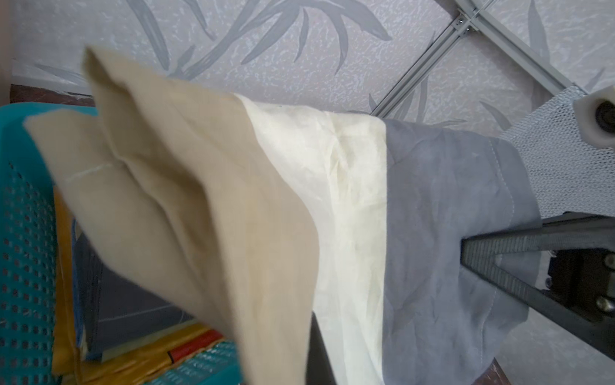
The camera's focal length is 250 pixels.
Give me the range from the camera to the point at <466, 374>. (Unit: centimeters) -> approximately 18.2 cm
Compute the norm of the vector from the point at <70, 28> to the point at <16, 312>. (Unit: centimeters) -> approximately 34.5 cm
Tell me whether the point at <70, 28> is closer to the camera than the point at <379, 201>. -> no
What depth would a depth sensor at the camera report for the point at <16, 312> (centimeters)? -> approximately 16.2 cm
